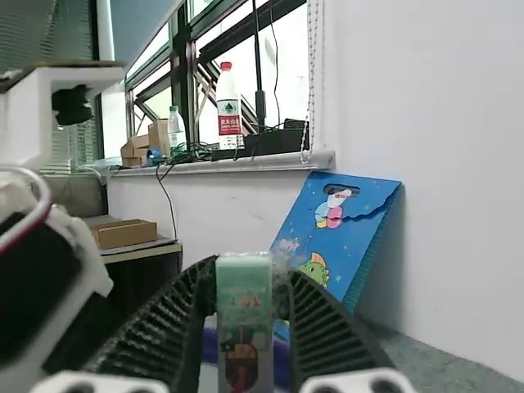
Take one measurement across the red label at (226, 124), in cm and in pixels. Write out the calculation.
Actual size: about 5.6 cm
Edges: (219, 124), (240, 124)
Size in the image = 240 - 219 = 21 px
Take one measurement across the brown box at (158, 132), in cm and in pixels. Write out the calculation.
Actual size: about 11.7 cm
Edges: (157, 120), (160, 151)
Size in the image = sqrt((160 - 157)^2 + (151 - 120)^2) = 31 px
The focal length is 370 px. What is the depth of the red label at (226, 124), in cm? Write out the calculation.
Distance from the camera = focal length * actual size / size in the image = 370 * 5.6 / 21 = 98.7 cm
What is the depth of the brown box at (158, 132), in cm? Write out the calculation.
Distance from the camera = focal length * actual size / size in the image = 370 * 11.7 / 31 = 139.6 cm
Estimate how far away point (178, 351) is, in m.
0.085
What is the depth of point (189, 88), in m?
1.520
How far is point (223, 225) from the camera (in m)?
0.975
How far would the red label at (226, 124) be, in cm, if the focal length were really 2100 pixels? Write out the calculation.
Distance from the camera = focal length * actual size / size in the image = 2100 * 5.6 / 21 = 560.0 cm
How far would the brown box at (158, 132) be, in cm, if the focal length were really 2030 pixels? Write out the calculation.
Distance from the camera = focal length * actual size / size in the image = 2030 * 11.7 / 31 = 766.2 cm
